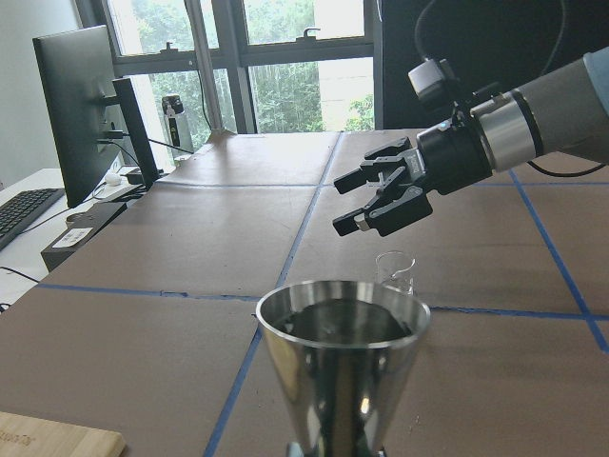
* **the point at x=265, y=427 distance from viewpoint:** 440 millimetres.
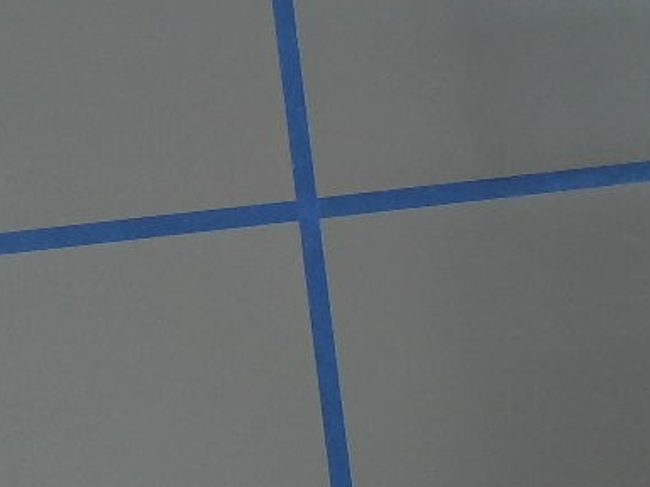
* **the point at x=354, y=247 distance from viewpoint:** 373 millimetres.
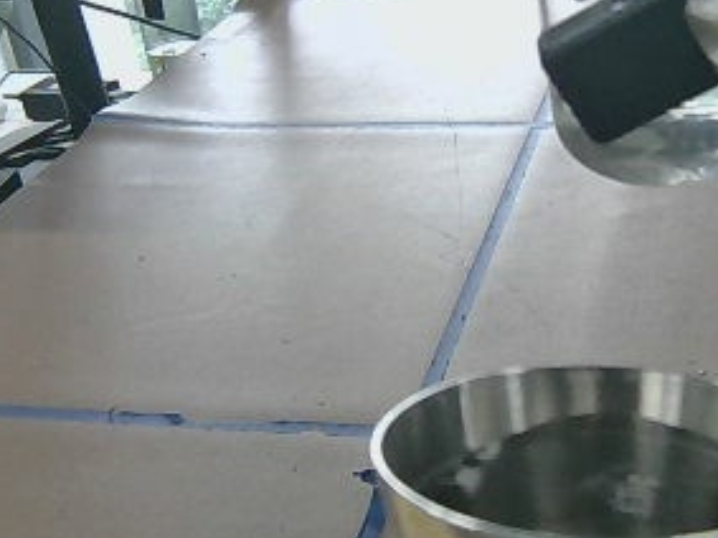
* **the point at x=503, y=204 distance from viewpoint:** 839 millimetres.
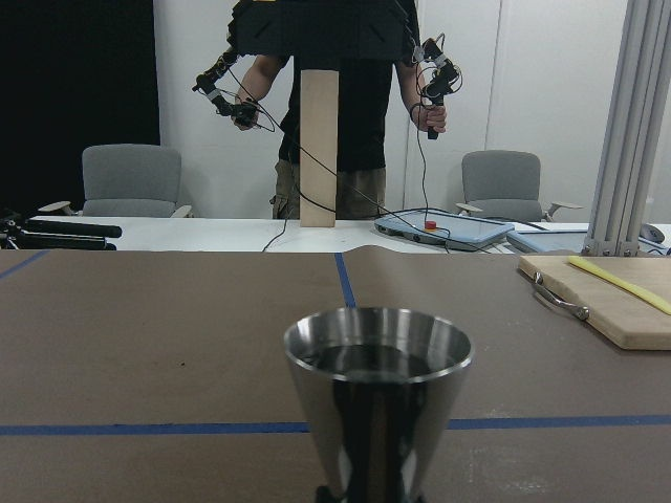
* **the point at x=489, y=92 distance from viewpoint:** 2527 millimetres.
